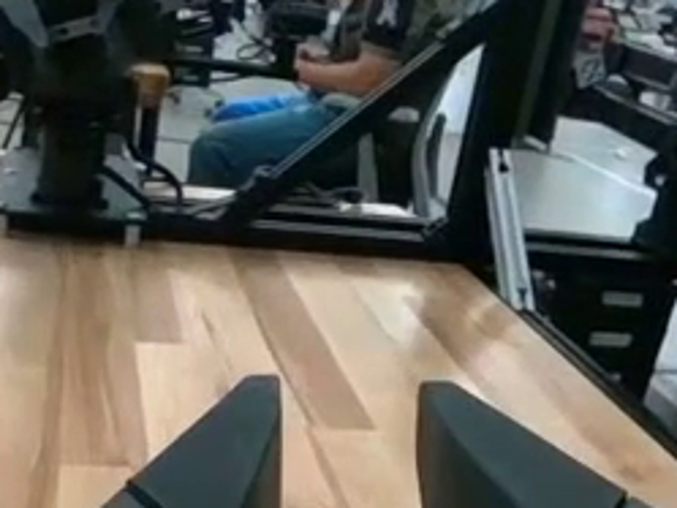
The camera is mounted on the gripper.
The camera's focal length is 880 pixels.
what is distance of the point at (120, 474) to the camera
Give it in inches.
15.5 in
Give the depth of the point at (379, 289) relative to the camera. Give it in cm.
69.1 cm
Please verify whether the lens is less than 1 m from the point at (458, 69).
Yep
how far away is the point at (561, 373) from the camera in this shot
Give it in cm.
60.8 cm
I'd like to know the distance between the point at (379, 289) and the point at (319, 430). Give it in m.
0.235 m
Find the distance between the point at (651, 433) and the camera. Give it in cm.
55.1 cm
